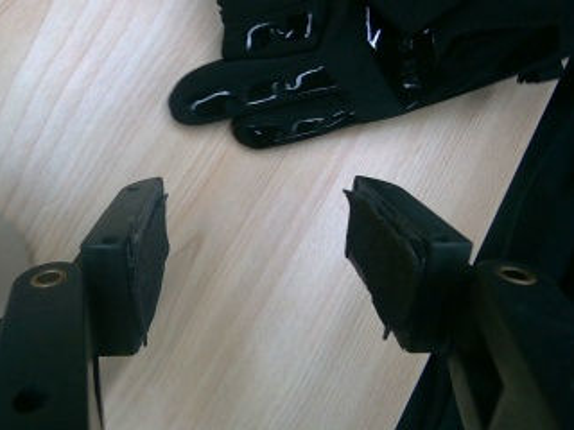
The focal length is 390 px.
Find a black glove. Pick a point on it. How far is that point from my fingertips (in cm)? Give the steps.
Where the fingertips would meet: at (250, 198), depth: about 10.8 cm
Black glove: at (332, 65), depth: about 18.1 cm
Ahead = object depth - fingertip depth = 18.1 - 10.8 = 7.3 cm
Right of the fingertips: about 4.2 cm
Down from the fingertips: about -6.5 cm
Straight-line distance = sqrt(ahead^2 + right^2 + down^2) = sqrt(7.3^2 + 4.2^2 + (-6.5)^2) = 10.6 cm
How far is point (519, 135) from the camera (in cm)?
20.8
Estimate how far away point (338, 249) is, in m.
0.19
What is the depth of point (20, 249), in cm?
16.4
